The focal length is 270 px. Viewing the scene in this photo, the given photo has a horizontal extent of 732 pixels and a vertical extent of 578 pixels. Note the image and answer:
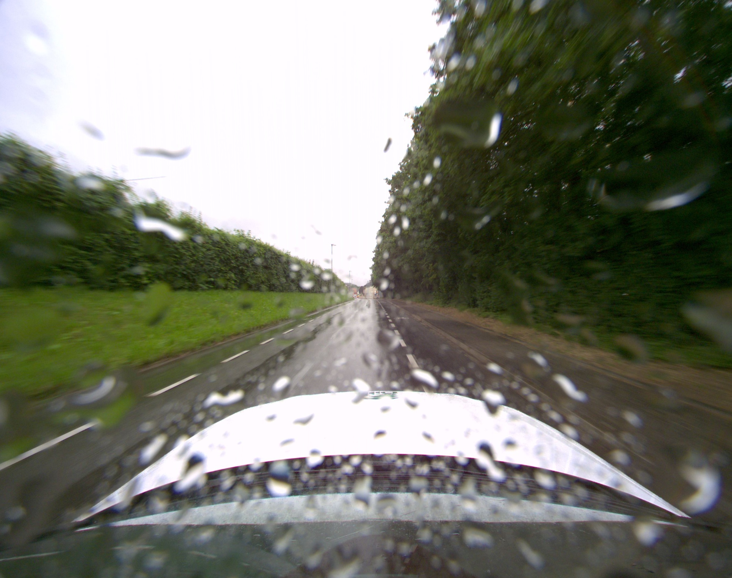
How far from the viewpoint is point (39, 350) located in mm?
4568

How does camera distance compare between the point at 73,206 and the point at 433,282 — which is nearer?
the point at 73,206

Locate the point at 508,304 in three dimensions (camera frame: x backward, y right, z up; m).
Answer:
(-9.96, 4.98, -0.60)

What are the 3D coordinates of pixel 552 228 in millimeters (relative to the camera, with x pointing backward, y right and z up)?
(-6240, 4133, 1321)

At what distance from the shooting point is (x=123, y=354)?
5.54 m

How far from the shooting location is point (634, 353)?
4.98 m

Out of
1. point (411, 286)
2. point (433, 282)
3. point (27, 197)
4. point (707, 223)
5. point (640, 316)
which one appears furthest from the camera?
point (411, 286)

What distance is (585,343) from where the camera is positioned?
611 centimetres

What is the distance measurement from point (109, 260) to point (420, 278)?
68.7 ft

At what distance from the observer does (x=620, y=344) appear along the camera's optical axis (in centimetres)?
527

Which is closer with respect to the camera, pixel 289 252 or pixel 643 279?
pixel 643 279

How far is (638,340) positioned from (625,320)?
0.40 meters

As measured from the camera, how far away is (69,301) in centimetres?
633

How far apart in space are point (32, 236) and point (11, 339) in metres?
3.17

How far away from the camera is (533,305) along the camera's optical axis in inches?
319

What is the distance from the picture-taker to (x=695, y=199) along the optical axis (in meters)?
4.08

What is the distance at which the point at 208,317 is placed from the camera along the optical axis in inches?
370

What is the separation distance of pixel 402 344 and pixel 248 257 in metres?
13.3

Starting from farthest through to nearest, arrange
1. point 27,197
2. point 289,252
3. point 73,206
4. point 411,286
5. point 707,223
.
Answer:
point 411,286 > point 289,252 > point 73,206 > point 27,197 > point 707,223

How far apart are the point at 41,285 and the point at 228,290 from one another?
8.06 metres

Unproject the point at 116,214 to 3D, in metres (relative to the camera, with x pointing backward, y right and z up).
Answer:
(-7.95, -7.39, 2.08)

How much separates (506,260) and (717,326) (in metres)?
5.37

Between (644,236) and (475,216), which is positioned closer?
(644,236)
